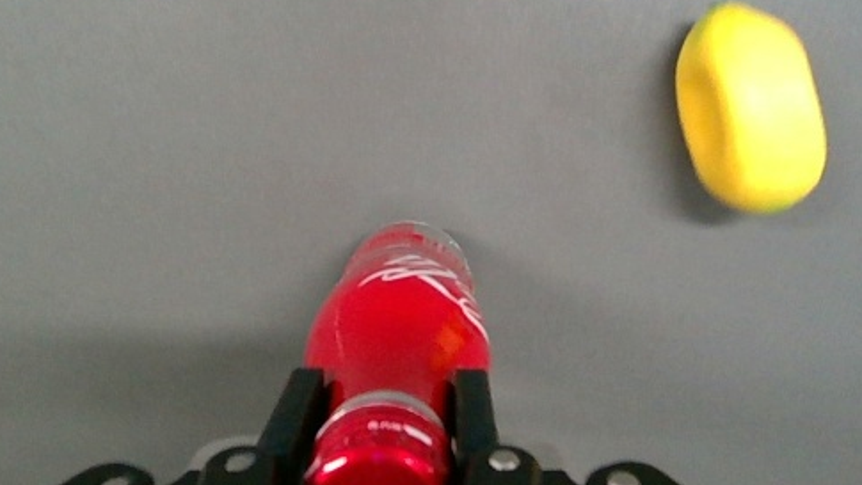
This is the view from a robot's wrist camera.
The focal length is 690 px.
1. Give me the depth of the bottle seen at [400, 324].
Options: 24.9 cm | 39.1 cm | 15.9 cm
15.9 cm
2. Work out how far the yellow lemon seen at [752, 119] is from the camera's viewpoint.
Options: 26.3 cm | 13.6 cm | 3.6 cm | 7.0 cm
26.3 cm
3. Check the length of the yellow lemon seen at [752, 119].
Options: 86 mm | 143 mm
86 mm
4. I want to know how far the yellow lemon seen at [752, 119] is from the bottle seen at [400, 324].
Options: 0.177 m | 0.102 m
0.177 m
